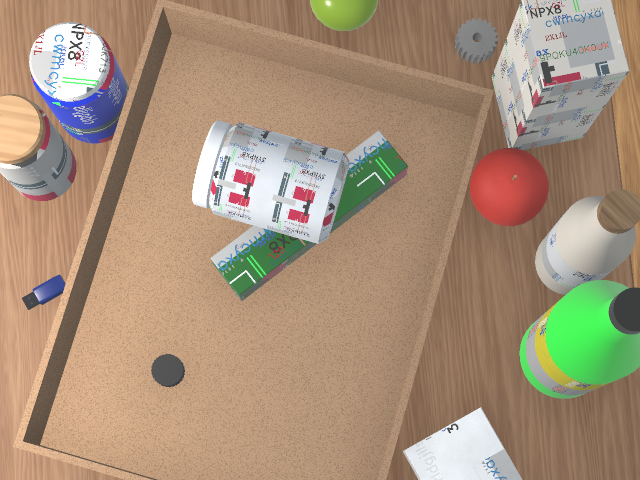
With the box located at column 557, row 70 as zero, what's the depth of the USB stick located at column 45, row 292?
Options: 8.0 cm | 16.9 cm
Answer: 16.9 cm
Find the real distance, not the image one, between the jar located at column 270, row 180 and the USB stick located at column 45, row 292.
Options: 51.9 cm | 24.2 cm
Answer: 24.2 cm
dist pixel column 290, row 53 to the box located at column 557, row 70?
Options: 27.3 cm | 79.3 cm | 55.5 cm | 38.9 cm
Answer: 27.3 cm
Need to know if pixel column 635, row 271 is further from the camera than pixel column 160, row 402.
Options: No | Yes
Answer: Yes
